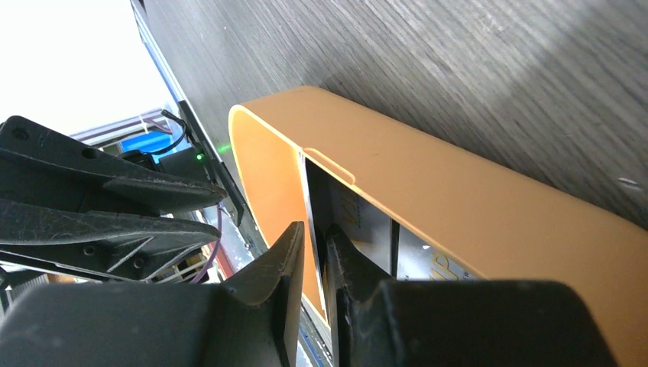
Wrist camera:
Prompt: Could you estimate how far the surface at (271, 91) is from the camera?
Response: 8.4 in

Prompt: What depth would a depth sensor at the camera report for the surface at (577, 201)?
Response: 3.0 in

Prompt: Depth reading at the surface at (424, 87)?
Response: 4.3 in

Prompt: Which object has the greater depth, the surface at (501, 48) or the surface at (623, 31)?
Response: the surface at (501, 48)

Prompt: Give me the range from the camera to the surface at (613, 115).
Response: 2.7 in

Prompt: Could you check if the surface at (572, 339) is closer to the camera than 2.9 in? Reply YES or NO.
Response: YES

